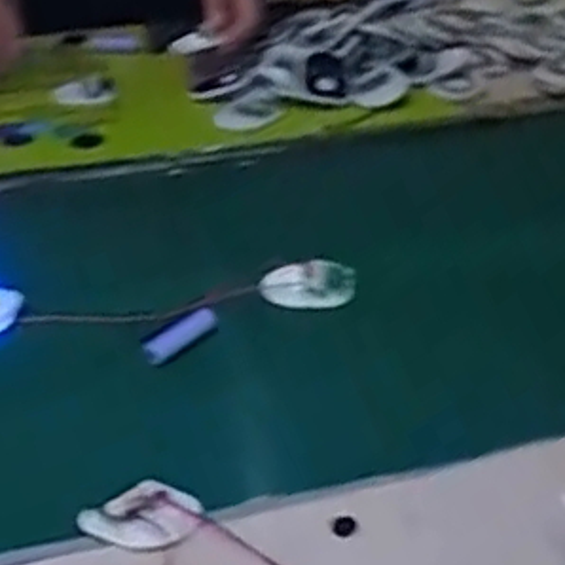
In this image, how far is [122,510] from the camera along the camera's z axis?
543mm

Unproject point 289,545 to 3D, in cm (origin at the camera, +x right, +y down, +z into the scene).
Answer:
(0.3, 12.9, 53.3)

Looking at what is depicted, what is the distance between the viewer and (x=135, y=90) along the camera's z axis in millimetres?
1003

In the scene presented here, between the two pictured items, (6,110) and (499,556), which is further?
(6,110)

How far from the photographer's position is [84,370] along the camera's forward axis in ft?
2.345

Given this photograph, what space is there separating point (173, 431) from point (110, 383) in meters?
0.064

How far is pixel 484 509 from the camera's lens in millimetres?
542

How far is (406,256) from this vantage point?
789 millimetres

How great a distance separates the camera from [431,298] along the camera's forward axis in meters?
0.776

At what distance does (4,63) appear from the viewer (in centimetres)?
112.1

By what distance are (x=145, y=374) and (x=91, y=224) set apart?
0.235m

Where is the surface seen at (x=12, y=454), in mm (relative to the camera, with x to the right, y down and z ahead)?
(-181, 115, 732)

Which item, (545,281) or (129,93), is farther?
(129,93)

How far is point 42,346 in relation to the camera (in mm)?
706

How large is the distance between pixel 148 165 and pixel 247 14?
0.235 meters

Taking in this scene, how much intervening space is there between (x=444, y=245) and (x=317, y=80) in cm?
23.7

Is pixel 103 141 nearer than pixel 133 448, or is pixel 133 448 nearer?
pixel 133 448

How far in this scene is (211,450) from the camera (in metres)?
0.778

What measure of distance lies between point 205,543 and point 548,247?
0.377 metres

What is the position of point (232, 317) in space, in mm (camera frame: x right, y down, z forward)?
(-34, 24, 731)

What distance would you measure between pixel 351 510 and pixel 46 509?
30.2cm

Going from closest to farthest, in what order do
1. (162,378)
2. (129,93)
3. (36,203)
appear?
(162,378)
(36,203)
(129,93)

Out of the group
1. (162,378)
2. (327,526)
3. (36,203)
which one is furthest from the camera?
(36,203)
